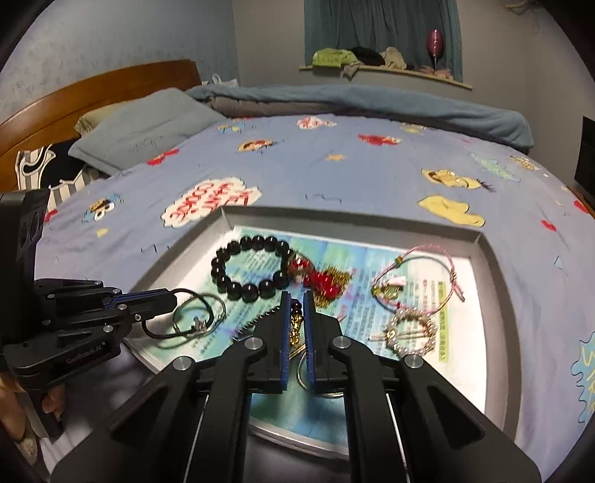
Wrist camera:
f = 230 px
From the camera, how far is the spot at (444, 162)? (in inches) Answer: Close to 16.4 inches.
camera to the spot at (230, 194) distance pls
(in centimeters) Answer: Its depth is about 35.4 centimeters.
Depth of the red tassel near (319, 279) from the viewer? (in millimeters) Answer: Looks like 188 millimeters.
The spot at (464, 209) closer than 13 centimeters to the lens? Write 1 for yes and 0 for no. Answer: 0
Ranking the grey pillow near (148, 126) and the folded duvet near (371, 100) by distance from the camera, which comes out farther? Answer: The folded duvet, it's more distant.
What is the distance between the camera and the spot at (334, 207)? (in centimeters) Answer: Looks like 29.0 centimeters.
